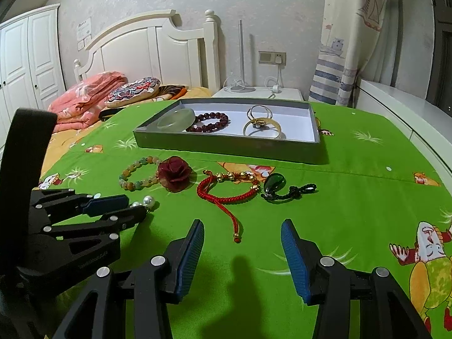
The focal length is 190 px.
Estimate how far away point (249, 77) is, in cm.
115.0
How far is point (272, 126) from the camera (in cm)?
32.9
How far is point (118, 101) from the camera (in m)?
0.846
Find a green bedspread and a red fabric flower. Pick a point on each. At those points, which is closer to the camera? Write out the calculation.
Green bedspread: at (243, 321), depth ≈ 10.9 cm
Red fabric flower: at (174, 172), depth ≈ 20.9 cm
Compare the depths: 10.9 < 20.9
Answer: green bedspread
